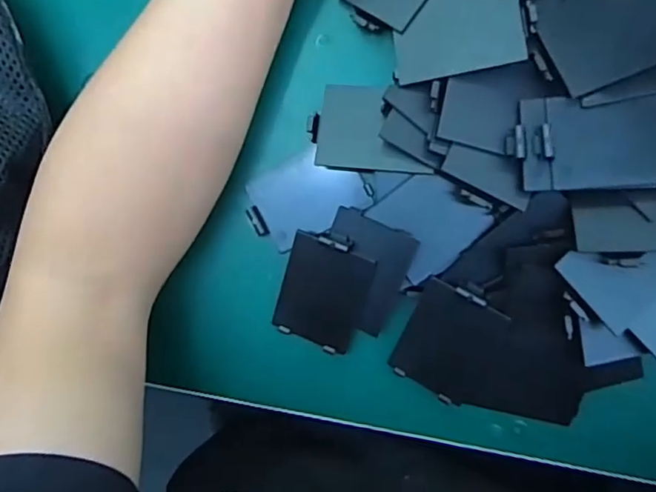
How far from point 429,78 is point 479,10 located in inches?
1.58

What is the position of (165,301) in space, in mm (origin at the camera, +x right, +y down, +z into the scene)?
(-88, 30, 310)

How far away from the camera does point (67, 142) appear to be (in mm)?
267

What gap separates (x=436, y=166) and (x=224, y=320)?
14.2 centimetres

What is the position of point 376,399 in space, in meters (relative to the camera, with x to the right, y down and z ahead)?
(0.027, 0.085, 0.319)

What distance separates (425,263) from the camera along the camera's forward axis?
0.300 meters

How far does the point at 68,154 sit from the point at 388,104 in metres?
0.153

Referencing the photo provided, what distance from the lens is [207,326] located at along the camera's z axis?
31.7 centimetres

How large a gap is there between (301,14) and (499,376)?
0.218 metres

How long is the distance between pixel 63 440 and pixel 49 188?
4.41 inches

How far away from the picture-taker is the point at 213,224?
0.316 metres

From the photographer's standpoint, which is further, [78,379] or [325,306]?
[325,306]

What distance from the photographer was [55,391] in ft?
0.803

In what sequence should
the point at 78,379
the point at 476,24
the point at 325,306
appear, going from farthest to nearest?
the point at 325,306 → the point at 476,24 → the point at 78,379

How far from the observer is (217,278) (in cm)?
31.9

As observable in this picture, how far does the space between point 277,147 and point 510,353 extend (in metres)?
0.165

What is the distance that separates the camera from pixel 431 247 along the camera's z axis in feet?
0.987

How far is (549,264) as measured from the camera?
27.9 cm

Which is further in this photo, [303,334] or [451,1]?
[303,334]

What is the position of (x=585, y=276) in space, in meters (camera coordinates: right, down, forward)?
(0.124, 0.015, 0.276)

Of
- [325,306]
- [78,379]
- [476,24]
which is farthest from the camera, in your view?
[325,306]

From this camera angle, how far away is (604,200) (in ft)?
0.914

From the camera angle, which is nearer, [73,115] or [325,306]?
[73,115]
